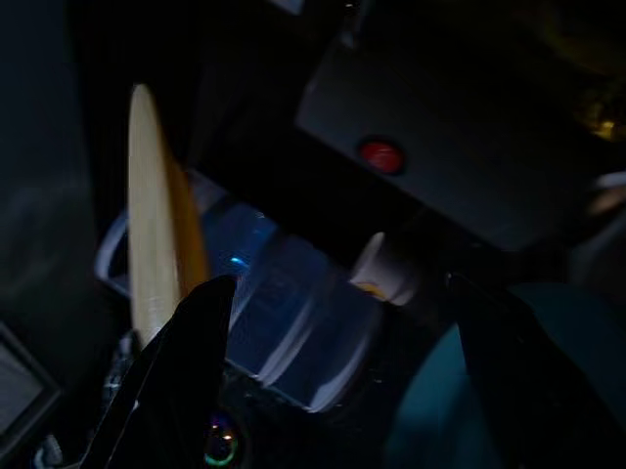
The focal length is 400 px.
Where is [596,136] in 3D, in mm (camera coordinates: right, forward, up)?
(238, 325, 75)

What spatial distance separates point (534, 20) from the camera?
0.29 metres

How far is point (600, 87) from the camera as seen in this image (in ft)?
0.98

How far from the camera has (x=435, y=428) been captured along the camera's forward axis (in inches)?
11.90

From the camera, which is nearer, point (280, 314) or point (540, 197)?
point (540, 197)

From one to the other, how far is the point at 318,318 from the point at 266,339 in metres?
0.09

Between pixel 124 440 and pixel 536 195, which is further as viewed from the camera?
pixel 536 195

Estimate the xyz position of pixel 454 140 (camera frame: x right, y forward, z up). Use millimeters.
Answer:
(114, 312, 68)

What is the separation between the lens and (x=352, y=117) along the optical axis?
324 millimetres

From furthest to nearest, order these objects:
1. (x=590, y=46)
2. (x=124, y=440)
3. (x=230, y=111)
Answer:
(x=230, y=111)
(x=590, y=46)
(x=124, y=440)

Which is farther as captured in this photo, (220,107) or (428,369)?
(220,107)

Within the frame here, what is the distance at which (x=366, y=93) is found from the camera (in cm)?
31.1

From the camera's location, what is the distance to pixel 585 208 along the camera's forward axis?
322mm

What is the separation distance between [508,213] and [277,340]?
1.228 ft

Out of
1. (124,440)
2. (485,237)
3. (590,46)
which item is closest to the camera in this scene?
(124,440)

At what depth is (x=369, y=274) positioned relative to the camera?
0.53 metres

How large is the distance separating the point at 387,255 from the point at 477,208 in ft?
0.68

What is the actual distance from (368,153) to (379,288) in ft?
0.82

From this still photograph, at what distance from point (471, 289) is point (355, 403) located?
1.593 ft

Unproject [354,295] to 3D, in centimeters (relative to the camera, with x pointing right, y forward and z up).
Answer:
(6.7, 61.3, -10.8)

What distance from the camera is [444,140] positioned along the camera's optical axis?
0.31m

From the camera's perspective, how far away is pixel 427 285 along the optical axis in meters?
0.51

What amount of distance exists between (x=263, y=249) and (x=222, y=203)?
10.0 centimetres
